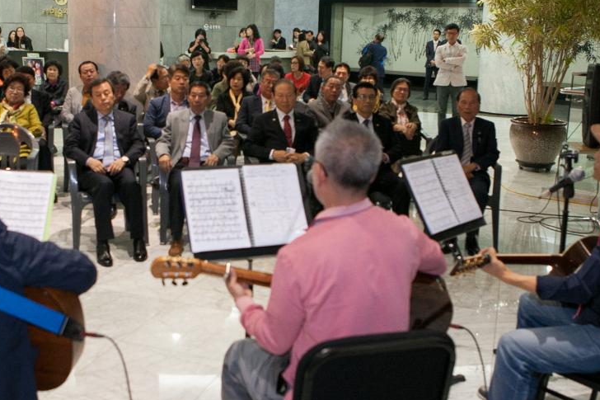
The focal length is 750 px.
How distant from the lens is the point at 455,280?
535cm

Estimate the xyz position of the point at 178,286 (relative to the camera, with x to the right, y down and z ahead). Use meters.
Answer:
(-0.82, 0.58, 5.02)

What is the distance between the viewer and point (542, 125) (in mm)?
9111

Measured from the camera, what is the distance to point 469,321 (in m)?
4.59

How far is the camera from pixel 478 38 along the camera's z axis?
9.75m

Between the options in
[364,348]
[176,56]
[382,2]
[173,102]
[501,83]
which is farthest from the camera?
[382,2]

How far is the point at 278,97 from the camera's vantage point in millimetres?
5777

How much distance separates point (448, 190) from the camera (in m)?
3.88

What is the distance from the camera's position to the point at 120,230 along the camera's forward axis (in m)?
6.20

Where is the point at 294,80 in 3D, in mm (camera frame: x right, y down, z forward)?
(-69, -1473, 9166)

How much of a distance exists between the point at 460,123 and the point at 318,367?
4364mm

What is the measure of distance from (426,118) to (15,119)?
9164mm

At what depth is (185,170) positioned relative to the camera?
3.12 meters

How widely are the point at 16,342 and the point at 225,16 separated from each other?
17003mm

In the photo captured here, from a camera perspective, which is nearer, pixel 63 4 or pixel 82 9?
pixel 82 9

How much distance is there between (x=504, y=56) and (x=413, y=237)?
12.6 m

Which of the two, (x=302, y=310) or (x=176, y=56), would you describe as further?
(x=176, y=56)

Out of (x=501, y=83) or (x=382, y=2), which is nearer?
(x=501, y=83)

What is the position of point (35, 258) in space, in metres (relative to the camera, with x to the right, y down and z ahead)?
(-0.74, 0.16, 2.04)

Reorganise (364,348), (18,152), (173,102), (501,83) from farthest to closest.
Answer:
(501,83), (173,102), (18,152), (364,348)

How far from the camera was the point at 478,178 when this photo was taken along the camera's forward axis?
233 inches

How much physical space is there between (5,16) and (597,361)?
1676 centimetres

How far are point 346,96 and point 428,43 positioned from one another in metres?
9.76
